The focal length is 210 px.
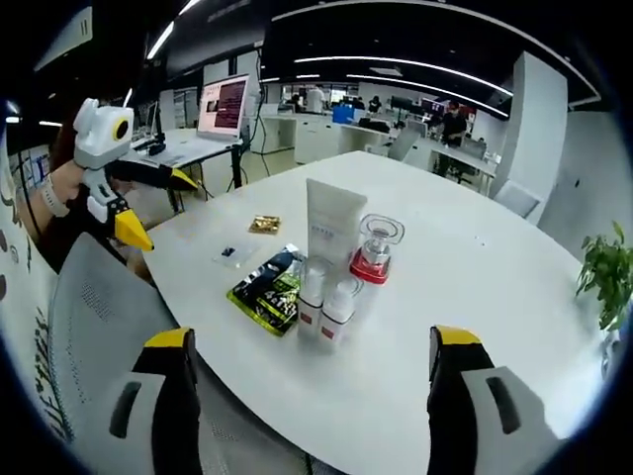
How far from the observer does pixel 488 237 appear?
18.99 inches

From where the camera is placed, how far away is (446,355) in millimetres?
66

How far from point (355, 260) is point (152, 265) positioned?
1.269 ft

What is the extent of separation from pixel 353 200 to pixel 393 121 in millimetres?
5359

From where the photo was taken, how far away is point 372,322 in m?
0.275

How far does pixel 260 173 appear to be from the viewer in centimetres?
262.0

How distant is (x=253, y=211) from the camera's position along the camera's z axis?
50.8 cm

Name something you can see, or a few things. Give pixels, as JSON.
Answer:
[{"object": "mesh chair", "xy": [94, 328]}, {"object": "clear jar", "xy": [377, 250]}]

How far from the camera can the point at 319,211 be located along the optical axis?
0.192 metres

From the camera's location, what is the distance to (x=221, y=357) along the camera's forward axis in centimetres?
21.6

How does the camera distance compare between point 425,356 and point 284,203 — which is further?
point 284,203

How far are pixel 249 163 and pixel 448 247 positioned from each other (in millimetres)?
3099

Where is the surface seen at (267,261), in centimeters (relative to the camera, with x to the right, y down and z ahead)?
(-8.1, 4.1, 36.2)

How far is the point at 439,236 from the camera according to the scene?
1.541 feet

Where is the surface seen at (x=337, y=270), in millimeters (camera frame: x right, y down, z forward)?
(23, 30, 193)

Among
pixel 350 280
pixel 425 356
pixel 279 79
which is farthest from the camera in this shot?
pixel 279 79

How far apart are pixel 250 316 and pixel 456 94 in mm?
5857
